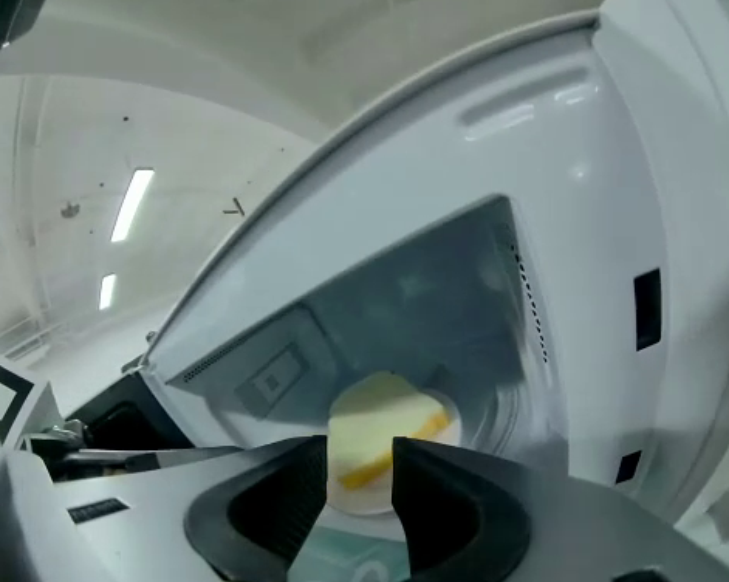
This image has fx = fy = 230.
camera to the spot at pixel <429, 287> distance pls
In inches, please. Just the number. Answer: 12.4
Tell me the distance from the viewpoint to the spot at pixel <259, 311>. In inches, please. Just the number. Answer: 3.4
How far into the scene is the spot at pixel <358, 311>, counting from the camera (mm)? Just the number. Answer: 368
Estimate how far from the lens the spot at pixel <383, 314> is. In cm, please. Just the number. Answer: 35.4
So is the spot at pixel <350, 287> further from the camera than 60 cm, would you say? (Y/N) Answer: N
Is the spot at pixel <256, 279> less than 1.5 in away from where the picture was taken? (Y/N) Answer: N
